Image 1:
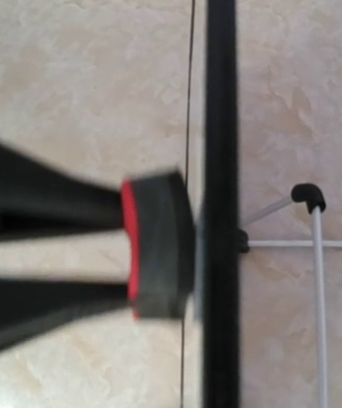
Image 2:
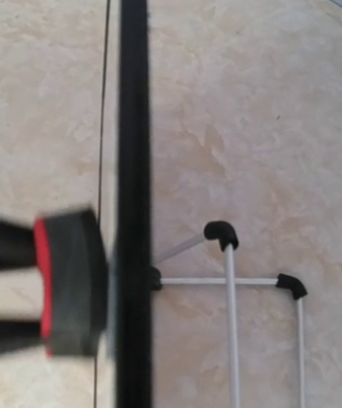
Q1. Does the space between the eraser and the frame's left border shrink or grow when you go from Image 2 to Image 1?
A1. grow

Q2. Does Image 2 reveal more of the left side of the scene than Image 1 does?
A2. no

